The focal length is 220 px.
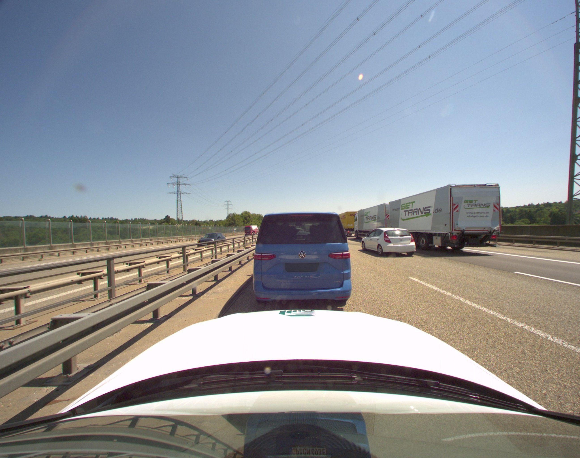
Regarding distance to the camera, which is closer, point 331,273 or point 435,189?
point 331,273

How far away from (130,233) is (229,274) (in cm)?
3210

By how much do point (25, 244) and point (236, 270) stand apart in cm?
2430

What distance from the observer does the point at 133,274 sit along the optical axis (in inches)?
326

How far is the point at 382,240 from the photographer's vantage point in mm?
11374

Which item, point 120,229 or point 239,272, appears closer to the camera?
point 239,272

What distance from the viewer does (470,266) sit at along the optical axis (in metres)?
8.10

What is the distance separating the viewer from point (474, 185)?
1104cm

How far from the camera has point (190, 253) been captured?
8.95m

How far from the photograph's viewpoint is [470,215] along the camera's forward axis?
36.8 ft

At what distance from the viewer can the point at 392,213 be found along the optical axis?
1887cm

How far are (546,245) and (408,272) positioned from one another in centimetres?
1388

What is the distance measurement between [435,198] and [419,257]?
435 cm

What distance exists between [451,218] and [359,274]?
753 centimetres

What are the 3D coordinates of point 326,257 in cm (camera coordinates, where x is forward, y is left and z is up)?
(387, -58, -52)

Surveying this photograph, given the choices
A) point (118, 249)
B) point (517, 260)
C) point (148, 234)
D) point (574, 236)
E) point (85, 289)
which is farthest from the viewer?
point (148, 234)

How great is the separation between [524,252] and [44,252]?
1395 inches

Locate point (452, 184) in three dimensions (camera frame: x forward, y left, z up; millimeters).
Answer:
(11405, -8327, 2231)

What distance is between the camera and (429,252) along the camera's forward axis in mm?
12519

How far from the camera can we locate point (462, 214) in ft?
36.8

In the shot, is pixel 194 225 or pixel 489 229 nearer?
pixel 489 229

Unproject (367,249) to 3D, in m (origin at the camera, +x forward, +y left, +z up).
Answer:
(14.77, -5.02, -1.45)

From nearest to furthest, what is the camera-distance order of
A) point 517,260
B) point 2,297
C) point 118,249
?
point 2,297 < point 517,260 < point 118,249
